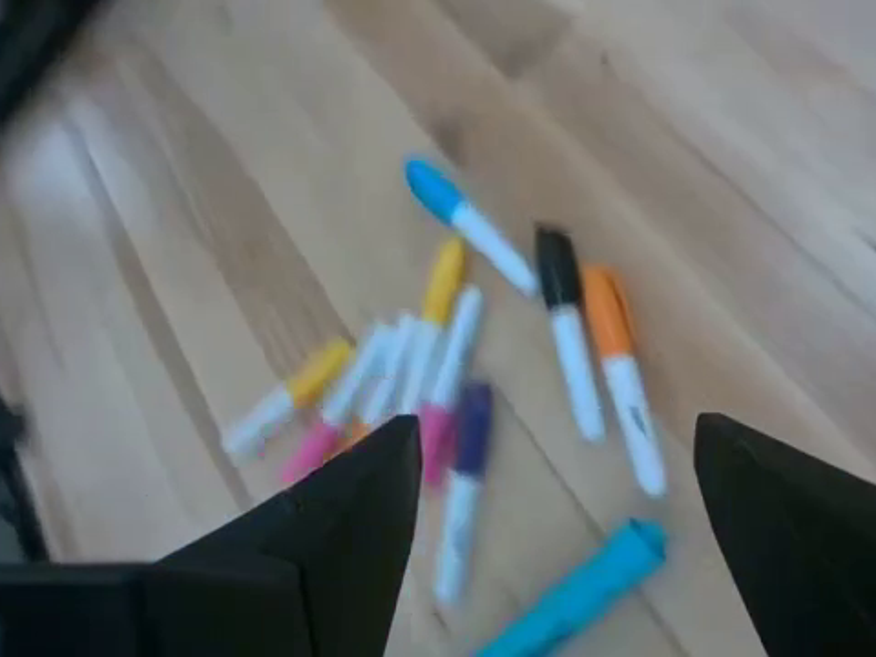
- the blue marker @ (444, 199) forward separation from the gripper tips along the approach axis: 16.6 cm.
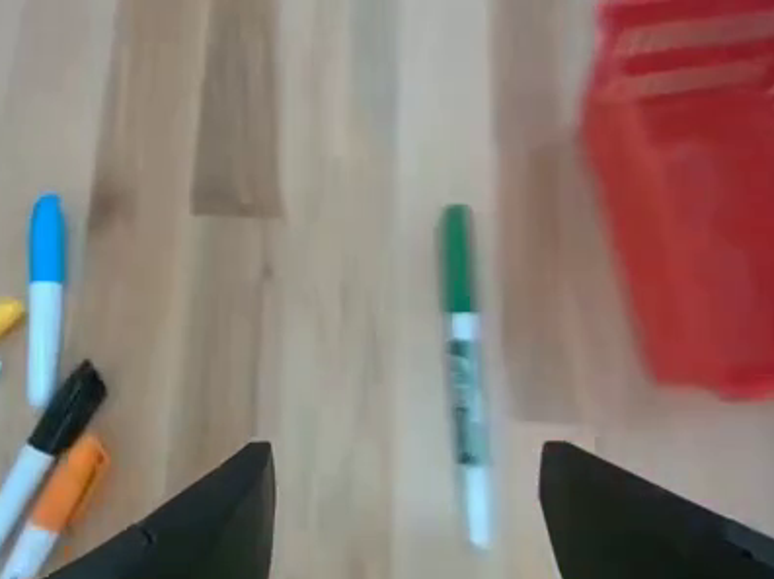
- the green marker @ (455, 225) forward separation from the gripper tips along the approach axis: 17.3 cm.
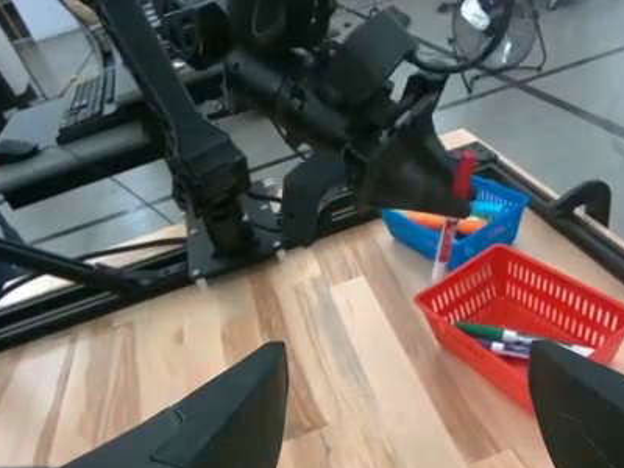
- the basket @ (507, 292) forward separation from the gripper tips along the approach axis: 37.4 cm.
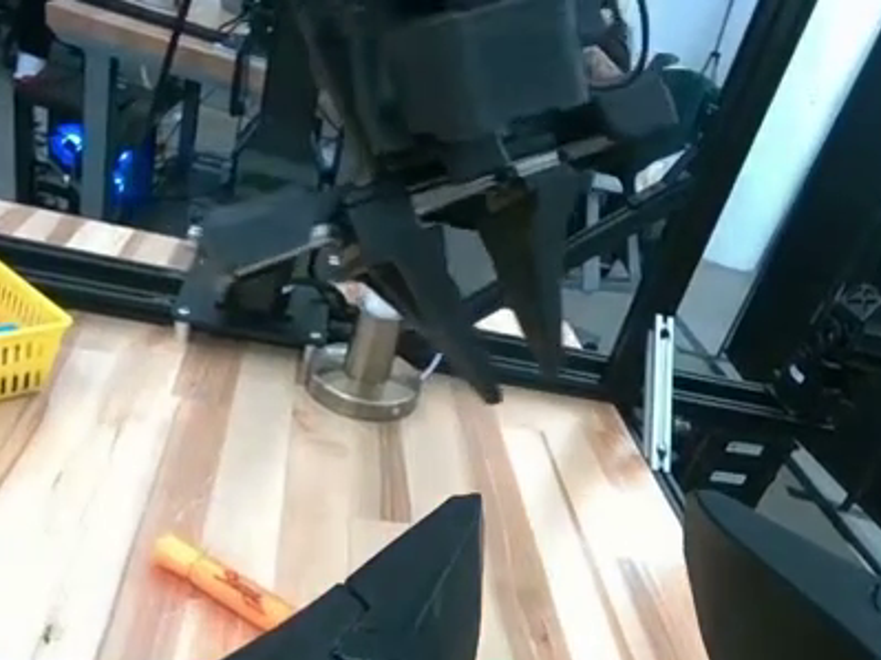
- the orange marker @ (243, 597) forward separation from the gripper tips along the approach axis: 22.6 cm.
